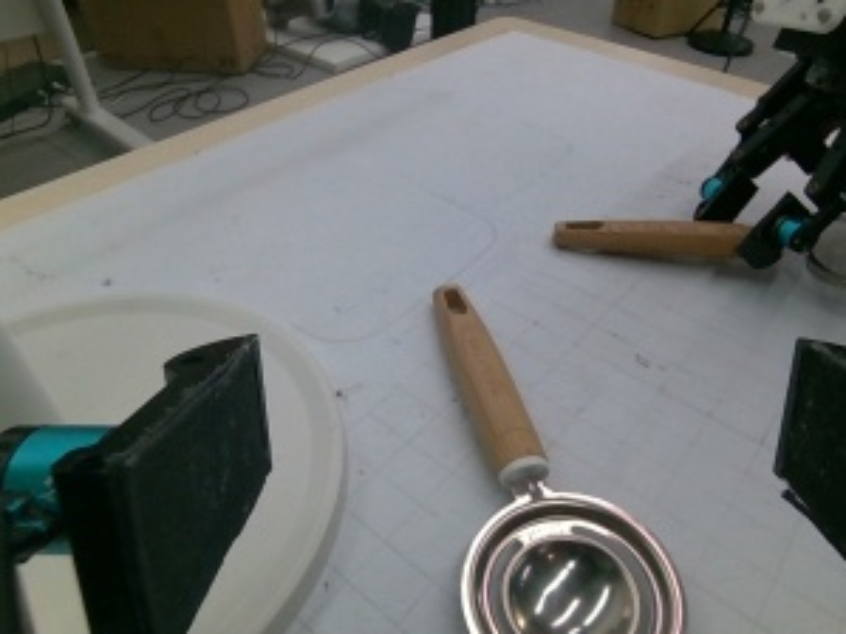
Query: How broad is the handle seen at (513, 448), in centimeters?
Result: Probably around 2.3 cm.
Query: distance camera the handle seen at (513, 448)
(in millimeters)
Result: Around 237 mm.
